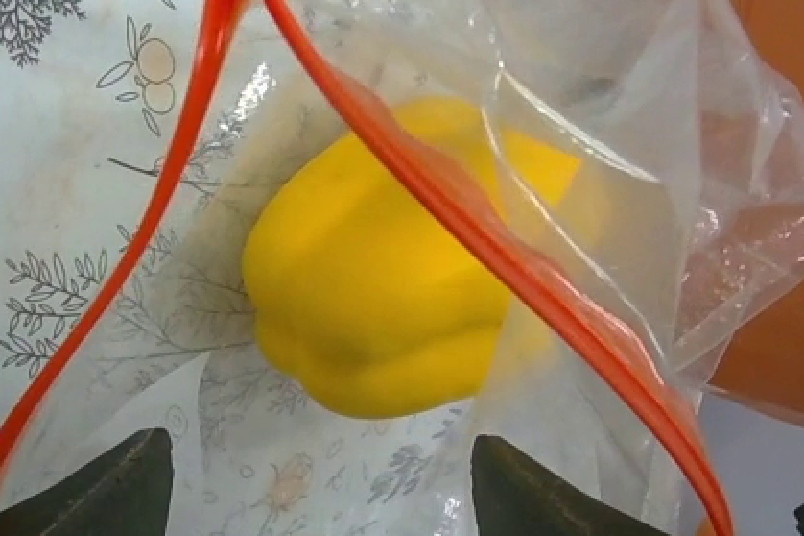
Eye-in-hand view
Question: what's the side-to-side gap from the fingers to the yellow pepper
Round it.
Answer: 1 cm right

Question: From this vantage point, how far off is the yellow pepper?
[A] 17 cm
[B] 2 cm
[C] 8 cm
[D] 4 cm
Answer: A

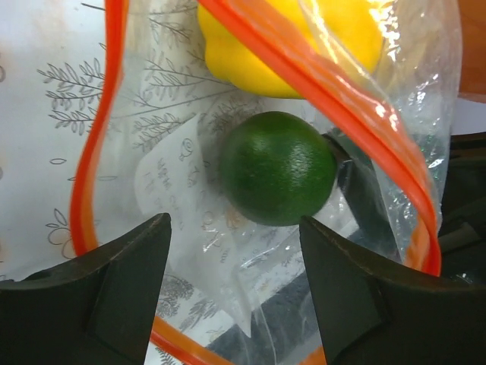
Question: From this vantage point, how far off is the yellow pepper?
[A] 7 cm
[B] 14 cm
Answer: B

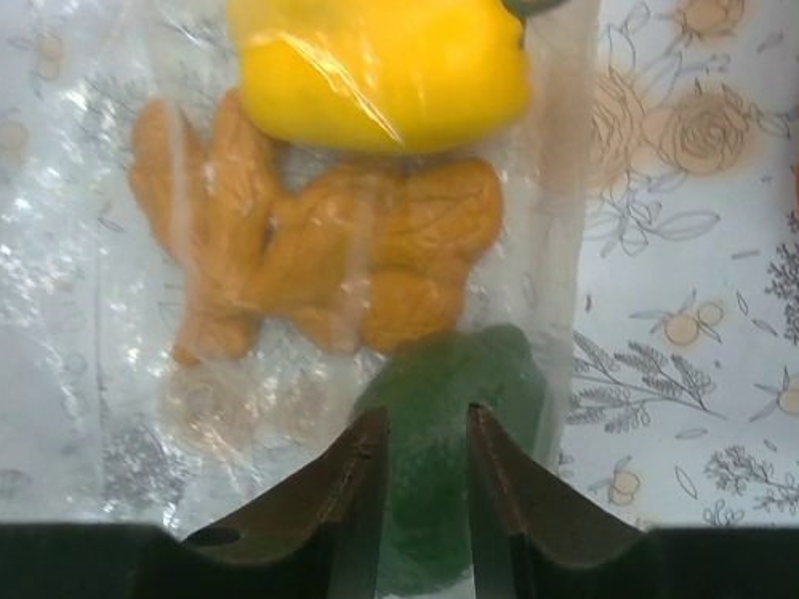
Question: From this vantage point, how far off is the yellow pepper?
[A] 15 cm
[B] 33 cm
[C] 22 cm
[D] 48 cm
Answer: A

